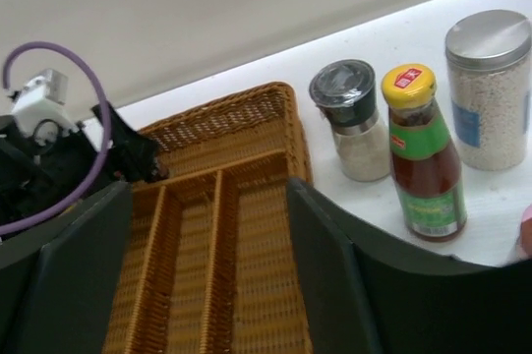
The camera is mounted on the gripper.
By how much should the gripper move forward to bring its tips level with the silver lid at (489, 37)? 167 millimeters
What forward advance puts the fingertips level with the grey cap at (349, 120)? 169 millimeters
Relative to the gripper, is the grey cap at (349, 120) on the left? no
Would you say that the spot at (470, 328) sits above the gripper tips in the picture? no
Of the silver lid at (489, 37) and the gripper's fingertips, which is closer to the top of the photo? the silver lid at (489, 37)
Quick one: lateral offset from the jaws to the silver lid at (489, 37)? 213 millimeters right
